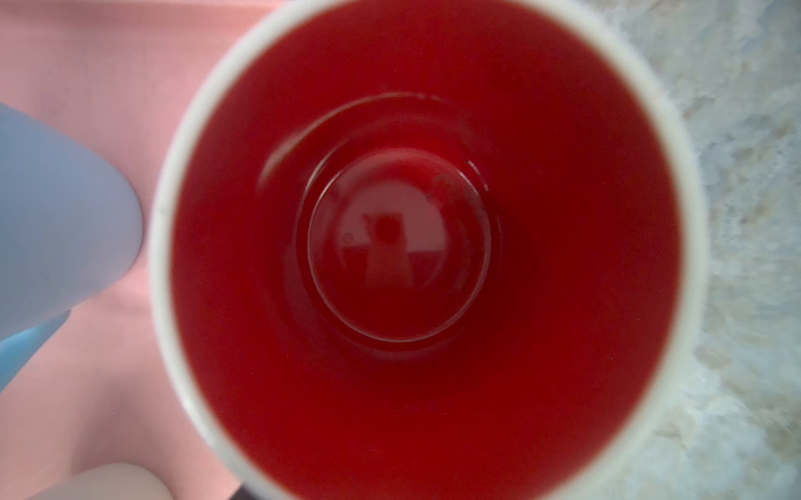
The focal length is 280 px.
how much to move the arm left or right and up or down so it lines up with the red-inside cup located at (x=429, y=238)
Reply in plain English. 1.8 centimetres right and 4.0 centimetres up to line up with the red-inside cup located at (x=429, y=238).
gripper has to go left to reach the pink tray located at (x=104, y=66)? Yes
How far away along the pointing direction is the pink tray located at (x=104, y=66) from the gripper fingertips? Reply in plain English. 8.1 centimetres in the pointing direction.
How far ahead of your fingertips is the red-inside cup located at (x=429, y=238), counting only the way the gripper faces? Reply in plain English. 4.3 centimetres more.
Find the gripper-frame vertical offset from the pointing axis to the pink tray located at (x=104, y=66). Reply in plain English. A correction of 10.0 centimetres up.
